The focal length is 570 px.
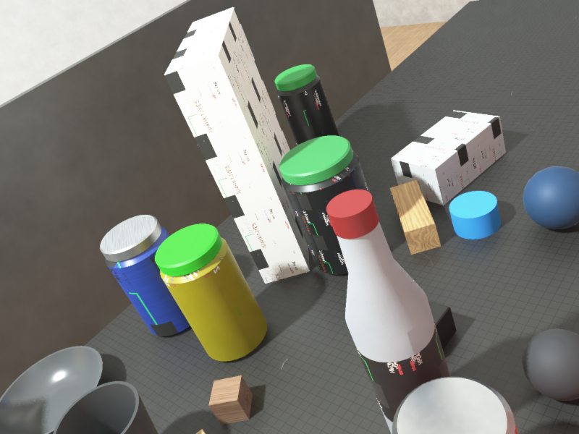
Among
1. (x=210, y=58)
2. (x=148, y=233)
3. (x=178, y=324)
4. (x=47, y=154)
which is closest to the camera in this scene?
(x=210, y=58)

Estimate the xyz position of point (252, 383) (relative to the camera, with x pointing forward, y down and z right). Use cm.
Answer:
(58.8, 17.0, -3.8)

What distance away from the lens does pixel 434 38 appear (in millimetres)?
1214

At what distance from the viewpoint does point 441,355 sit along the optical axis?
420 millimetres

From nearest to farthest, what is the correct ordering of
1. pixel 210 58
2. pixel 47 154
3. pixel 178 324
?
pixel 210 58
pixel 178 324
pixel 47 154

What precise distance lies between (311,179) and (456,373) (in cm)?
23.8

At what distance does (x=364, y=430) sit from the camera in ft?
1.633

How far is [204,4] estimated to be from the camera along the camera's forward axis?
3.708 ft

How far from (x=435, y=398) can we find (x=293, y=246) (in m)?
0.339

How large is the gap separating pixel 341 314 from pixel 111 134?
0.603m

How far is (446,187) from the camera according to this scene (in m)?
0.716

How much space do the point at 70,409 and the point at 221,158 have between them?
28.6 centimetres

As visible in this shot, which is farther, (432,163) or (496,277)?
(432,163)

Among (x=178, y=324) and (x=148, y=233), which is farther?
(x=178, y=324)

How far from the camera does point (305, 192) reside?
614 mm

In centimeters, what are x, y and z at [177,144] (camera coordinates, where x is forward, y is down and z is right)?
(112.9, -14.3, -22.0)

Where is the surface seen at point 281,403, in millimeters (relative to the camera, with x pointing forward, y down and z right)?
(553, 179, -8)

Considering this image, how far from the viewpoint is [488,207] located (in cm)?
64.0

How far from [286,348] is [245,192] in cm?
17.7

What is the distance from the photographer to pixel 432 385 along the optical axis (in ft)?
1.239

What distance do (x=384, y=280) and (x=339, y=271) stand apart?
29.4 centimetres

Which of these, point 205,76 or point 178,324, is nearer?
point 205,76

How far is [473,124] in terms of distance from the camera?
2.453 ft
